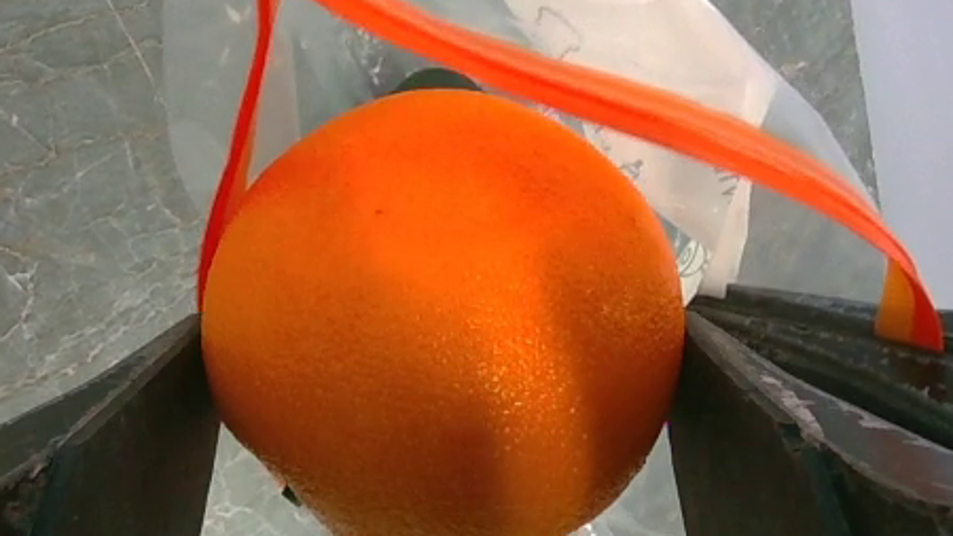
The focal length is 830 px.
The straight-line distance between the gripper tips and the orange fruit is 4 cm.
